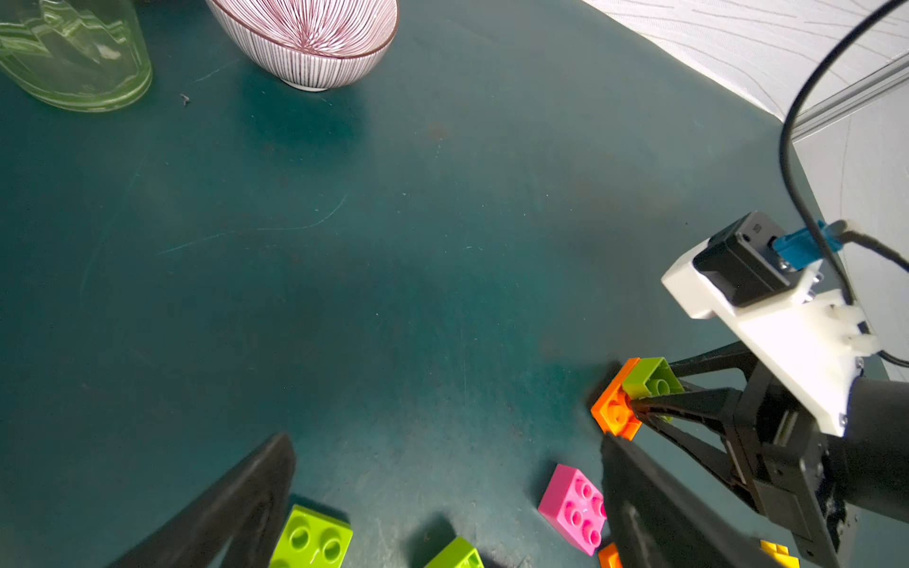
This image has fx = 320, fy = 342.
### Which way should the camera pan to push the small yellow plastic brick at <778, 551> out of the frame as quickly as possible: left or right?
left

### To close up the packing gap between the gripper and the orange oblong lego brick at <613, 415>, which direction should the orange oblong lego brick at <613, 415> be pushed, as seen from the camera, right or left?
left

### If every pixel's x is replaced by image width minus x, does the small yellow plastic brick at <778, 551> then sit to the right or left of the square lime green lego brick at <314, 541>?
left

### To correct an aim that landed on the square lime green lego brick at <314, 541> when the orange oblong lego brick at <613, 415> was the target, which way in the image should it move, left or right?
right

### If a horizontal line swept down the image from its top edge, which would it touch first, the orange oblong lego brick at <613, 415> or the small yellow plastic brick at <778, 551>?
the orange oblong lego brick

